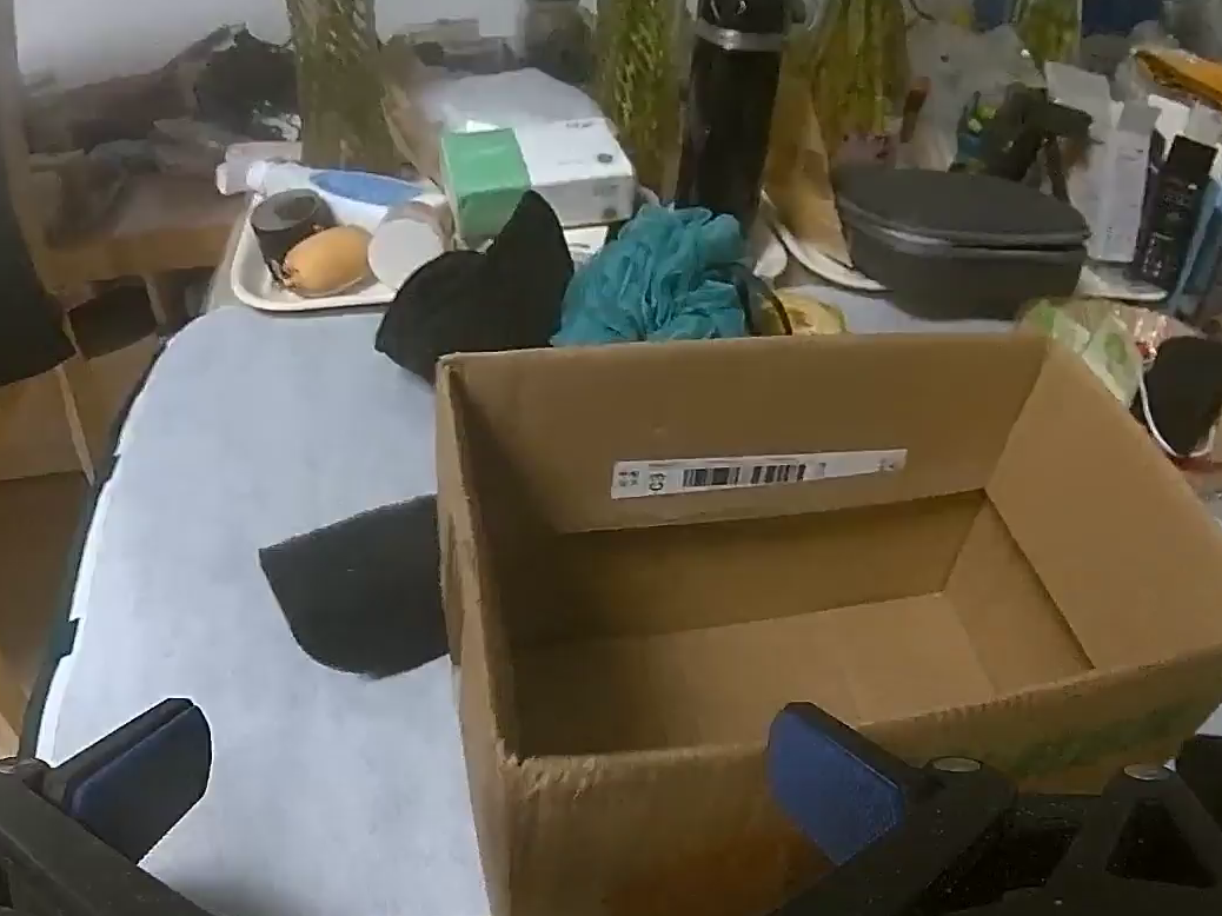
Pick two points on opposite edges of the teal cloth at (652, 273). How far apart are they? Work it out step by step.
Real size ≈ 9.1 cm
Edges: (574, 277), (735, 269)
Apparent size = √((735 − 574)² + (277 − 269)²) = 161 px
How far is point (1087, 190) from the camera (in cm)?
64.1
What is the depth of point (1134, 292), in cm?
64.4
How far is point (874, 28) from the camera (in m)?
0.652
